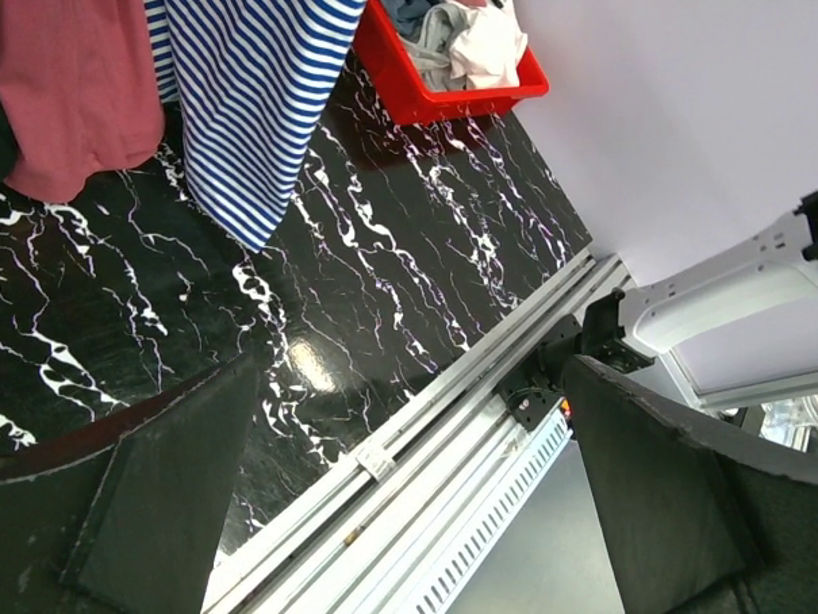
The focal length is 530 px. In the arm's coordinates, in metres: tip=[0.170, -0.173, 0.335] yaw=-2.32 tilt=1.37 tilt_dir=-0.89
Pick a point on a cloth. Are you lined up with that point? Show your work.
Cloth: at (75, 72)
Where the gripper would land if it went straight down: (160, 475)
Error right in the image ≈ -0.129 m
Error up in the image ≈ 0.249 m
Image right, in the arm's axes = (cos(yaw), sin(yaw)) = (cos(-2.32), sin(-2.32)) = (-0.681, -0.732)
Image up, in the arm's axes = (-sin(yaw), cos(yaw)) = (0.732, -0.681)
Move = error right · image right + error up · image up = -0.129 · (-0.681, -0.732) + 0.249 · (0.732, -0.681) = (0.270, -0.075) m
Goal = tip + move = (0.170, -0.173) + (0.270, -0.075) = (0.440, -0.248) m
Distance to move = √(0.270² + (-0.075)²) = 0.280 m
Lined up (within 0.02 m)? 0.280 ≥ 0.02, so no
